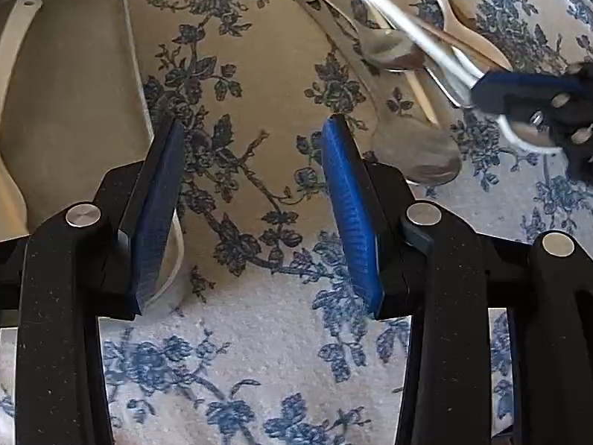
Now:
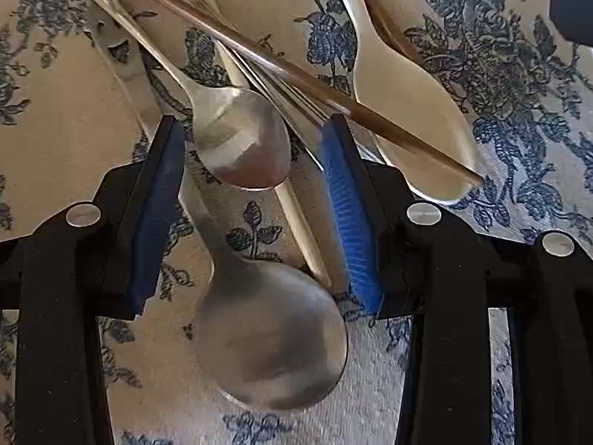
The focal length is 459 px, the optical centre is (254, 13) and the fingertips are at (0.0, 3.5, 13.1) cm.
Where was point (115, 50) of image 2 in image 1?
[311, 3]
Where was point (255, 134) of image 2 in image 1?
[405, 48]
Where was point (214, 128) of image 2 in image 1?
[381, 43]
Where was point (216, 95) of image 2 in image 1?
[375, 32]
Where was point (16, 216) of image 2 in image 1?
[245, 89]
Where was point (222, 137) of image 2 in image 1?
[387, 47]
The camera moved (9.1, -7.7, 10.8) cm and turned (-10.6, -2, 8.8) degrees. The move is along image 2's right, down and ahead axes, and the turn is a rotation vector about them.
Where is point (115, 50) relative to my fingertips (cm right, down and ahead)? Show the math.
Match in image 1: (311, 3)
Lens distortion: small
With the camera's turn undone = (311, 3) rotated by (10.6, 2, -8.8) degrees = (320, -93)
Shift in x = 320 - 115 = 205 px
Pixels from centre = 320 - 254 = 66 px
Depth = (focal length · move right - pixels from centre · move ahead) / shift = (459 · 9.1 - 66 · 10.8) / 205 = (4176.9 - 712.8) / 205 = 3464.1 / 205 = 16.9 cm
Right of the camera ≈ -5.3 cm
Down from the camera ≈ 1.4 cm
From the fingertips = (right, down, depth) - fingertips = (-5.3, 1.4, 16.9) - (0.0, 3.5, 13.1) = (-5.3, -2.1, 3.8) cm
Would the fingertips close on that exact spot? no
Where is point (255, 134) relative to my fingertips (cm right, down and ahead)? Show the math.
Match in image 1: (405, 48)
Lens distortion: small
With the camera's turn undone = (405, 48) rotated by (10.6, 2, -8.8) degrees = (421, -62)
Shift in y = -62 - 134 = -196 px
Pixels from centre = -62 - 13 = -75 px
Depth = (focal length · move down - pixels from centre · move ahead) / shift = (459 · (-7.7) - (-75) · 10.8) / (-196) = (-3534.3 - (-810)) / (-196) = -2724.3 / (-196) = 13.9 cm
Right of the camera = (x - centre x) · depth / focal length = (255 - 254) · 13.9 / 459 = 0.0 cm
Down from the camera = (y - centre y) · depth / focal length = (134 - 13) · 13.9 / 459 = 3.7 cm
From the fingertips = (right, down, depth) - fingertips = (0.0, 3.7, 13.9) - (0.0, 3.5, 13.1) = (0.0, 0.2, 0.8) cm
Would the fingertips close on that exact spot? maybe
